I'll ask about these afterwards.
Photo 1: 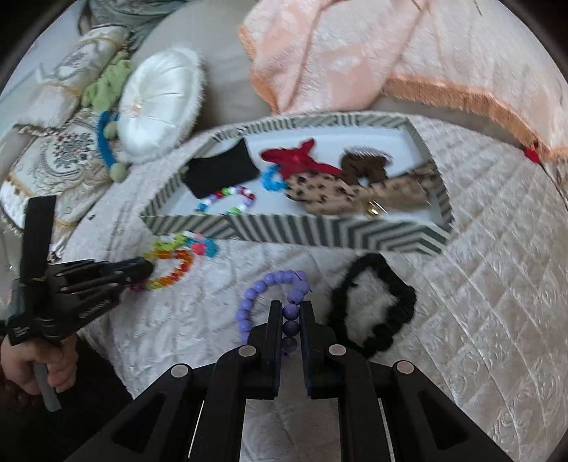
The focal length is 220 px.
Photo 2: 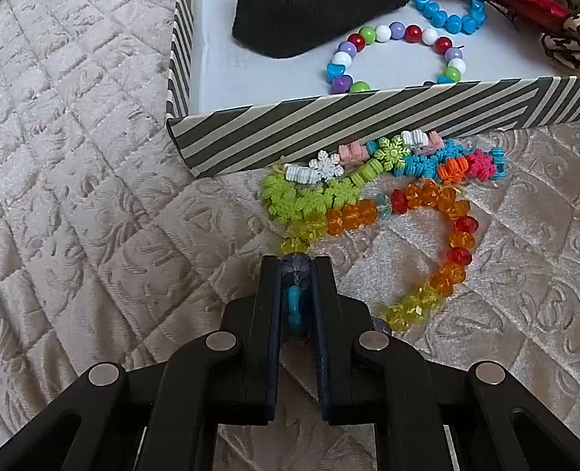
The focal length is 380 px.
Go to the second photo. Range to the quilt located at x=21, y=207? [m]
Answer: 0.150
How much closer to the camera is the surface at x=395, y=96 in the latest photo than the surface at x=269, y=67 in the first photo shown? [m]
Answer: 0.235
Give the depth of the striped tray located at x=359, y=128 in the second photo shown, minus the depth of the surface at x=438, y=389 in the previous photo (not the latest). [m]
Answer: 0.084
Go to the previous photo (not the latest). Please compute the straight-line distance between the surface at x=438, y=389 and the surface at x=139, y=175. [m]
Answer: 0.654
